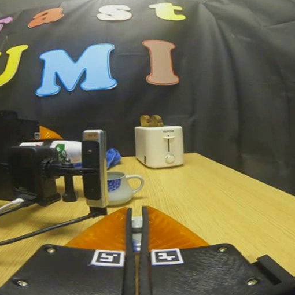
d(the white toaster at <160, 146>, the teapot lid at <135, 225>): 47 cm
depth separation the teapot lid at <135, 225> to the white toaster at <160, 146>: 47 cm
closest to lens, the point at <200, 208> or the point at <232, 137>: the point at <200, 208>
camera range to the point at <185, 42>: 73 cm
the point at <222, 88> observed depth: 73 cm
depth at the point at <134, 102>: 75 cm
